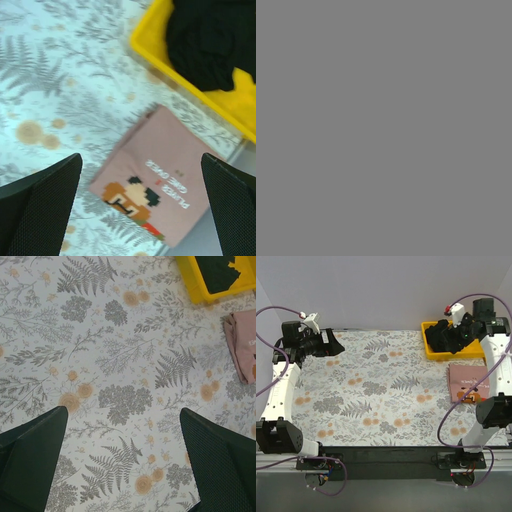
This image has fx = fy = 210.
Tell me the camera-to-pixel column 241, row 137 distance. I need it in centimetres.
approx. 45.4 cm
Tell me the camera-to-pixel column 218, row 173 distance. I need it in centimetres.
approx. 11.3 cm
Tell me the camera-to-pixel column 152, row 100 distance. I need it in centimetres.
approx. 41.9 cm
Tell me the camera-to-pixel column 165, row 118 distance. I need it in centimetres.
approx. 38.7 cm
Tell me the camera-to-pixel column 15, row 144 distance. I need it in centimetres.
approx. 40.2 cm
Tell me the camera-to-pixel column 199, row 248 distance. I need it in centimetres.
approx. 43.8 cm
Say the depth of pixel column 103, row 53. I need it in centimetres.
approx. 39.7 cm
